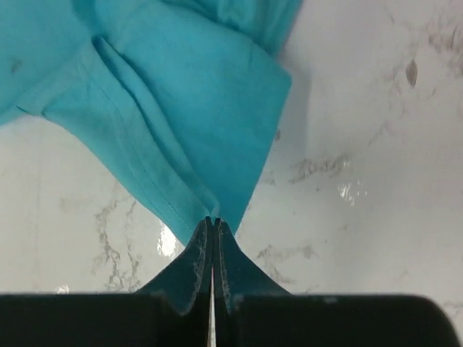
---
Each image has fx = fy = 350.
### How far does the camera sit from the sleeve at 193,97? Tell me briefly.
Roughly 20.3 centimetres.

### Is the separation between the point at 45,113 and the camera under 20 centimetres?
no

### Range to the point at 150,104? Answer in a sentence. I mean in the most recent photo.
It's about 20.9 centimetres away.

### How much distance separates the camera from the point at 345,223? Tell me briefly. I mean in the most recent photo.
21.9 centimetres, roughly.

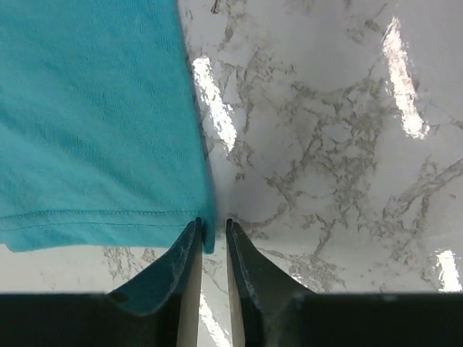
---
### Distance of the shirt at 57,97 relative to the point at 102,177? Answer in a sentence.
I'd say 3.7 centimetres.

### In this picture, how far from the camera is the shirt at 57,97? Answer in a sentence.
I'd say 14.0 centimetres.

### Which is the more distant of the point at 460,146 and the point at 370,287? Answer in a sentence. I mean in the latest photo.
It's the point at 370,287.

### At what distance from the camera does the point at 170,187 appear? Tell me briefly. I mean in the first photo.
Roughly 20.6 centimetres from the viewpoint.

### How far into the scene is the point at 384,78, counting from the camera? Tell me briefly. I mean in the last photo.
Depth: 11.2 centimetres.

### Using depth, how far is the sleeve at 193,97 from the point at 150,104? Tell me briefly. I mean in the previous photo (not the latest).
Approximately 2.7 centimetres.

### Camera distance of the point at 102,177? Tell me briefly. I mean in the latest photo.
About 15.3 centimetres.

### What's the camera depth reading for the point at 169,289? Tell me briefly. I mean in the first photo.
Roughly 7.9 centimetres from the viewpoint.

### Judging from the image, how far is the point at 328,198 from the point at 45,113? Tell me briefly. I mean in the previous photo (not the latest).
Around 19.6 centimetres, point to point.

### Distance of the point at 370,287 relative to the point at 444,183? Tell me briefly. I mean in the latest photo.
5.2 centimetres

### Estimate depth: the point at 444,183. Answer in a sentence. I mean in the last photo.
The point at 444,183 sits about 12.2 centimetres away.

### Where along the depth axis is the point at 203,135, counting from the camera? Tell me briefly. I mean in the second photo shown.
Depth: 13.6 centimetres.

